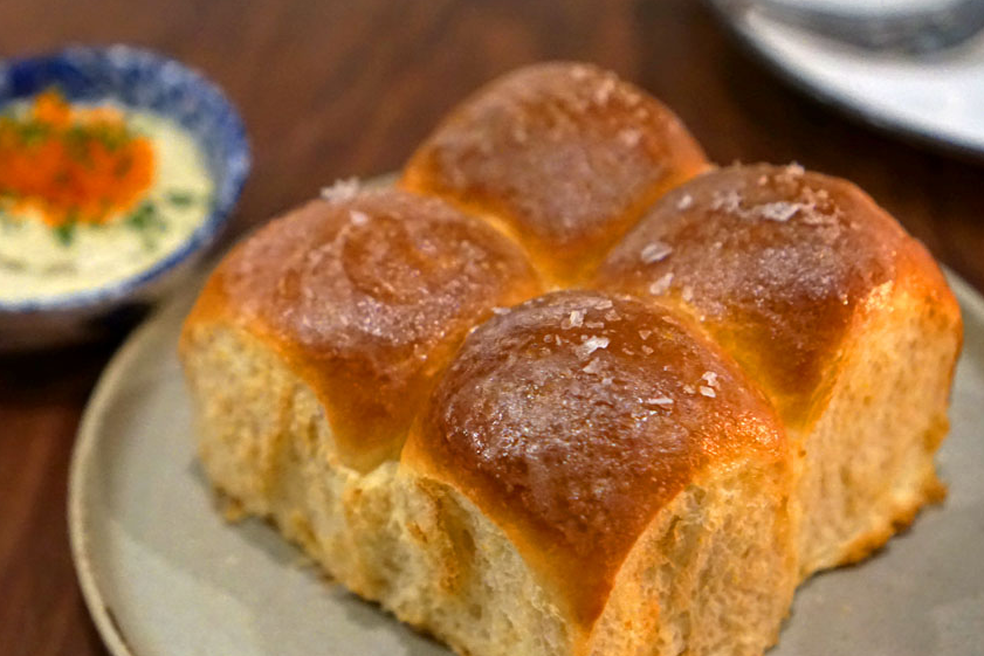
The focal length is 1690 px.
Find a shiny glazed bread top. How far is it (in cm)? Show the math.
Pixel: (585, 430)
Opposite edges: (403, 461), (755, 393)
Apparent size = sqrt((755 - 403)^2 + (461 - 393)^2) = 359 px
Real size: about 5.7 cm
Distance from the camera = focal length * real size / apparent size = 1690 * 5.7 / 359 = 26.8 cm
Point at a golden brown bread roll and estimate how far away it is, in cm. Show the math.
Pixel: (578, 399)
Opposite edges: (186, 373), (944, 418)
Apparent size = sqrt((944 - 186)^2 + (418 - 373)^2) = 759 px
Real size: about 13.0 cm
Distance from the camera = focal length * real size / apparent size = 1690 * 13.0 / 759 = 28.9 cm
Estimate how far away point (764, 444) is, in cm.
26.9
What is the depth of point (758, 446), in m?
0.268
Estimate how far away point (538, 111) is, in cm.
32.9
